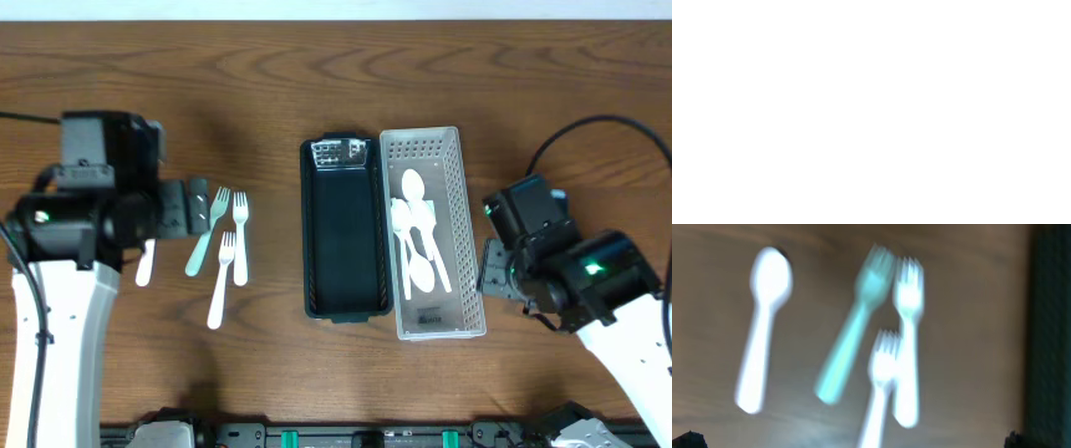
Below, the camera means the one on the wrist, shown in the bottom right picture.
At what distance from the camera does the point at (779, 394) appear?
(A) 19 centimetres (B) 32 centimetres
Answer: B
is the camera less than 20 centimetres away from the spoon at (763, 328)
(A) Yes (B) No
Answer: B
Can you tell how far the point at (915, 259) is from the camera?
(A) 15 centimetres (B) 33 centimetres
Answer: B
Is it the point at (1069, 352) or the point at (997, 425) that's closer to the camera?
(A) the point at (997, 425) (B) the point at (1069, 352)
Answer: B
